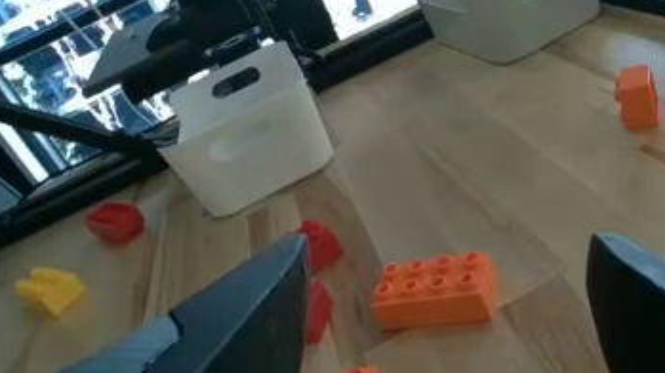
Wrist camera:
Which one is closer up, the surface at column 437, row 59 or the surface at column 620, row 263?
The surface at column 620, row 263
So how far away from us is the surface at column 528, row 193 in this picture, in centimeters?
Approximately 39.0 cm
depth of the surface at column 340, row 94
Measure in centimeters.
Approximately 70.8 cm
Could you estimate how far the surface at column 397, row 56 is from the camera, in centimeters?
Approximately 73.3 cm
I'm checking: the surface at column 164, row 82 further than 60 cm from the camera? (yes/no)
Yes
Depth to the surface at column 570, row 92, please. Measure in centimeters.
Approximately 47.7 cm
